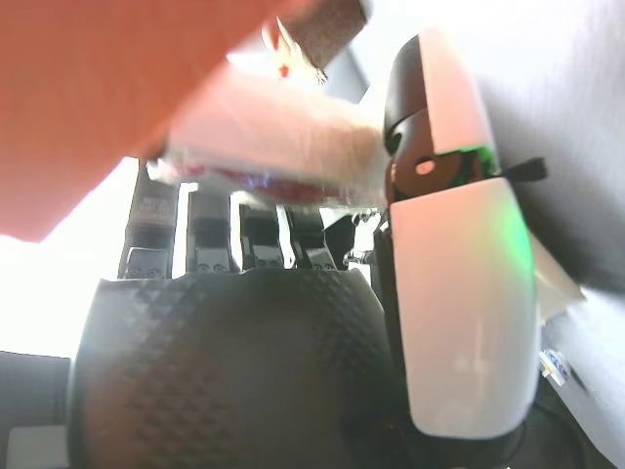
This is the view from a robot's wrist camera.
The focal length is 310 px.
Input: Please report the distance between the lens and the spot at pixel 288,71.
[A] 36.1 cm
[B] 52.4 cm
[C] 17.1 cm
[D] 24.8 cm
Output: D
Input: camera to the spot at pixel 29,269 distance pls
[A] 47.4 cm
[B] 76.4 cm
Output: A
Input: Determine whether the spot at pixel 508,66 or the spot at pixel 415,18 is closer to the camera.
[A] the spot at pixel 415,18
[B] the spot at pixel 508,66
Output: B
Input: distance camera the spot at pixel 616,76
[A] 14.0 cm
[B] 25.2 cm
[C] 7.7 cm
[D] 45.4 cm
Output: C
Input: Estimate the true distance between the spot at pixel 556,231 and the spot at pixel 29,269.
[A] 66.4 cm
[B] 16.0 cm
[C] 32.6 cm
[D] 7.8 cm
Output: A
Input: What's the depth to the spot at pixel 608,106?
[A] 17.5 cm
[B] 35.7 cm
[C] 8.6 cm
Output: C
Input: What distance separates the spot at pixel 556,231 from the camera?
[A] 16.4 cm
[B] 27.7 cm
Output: A
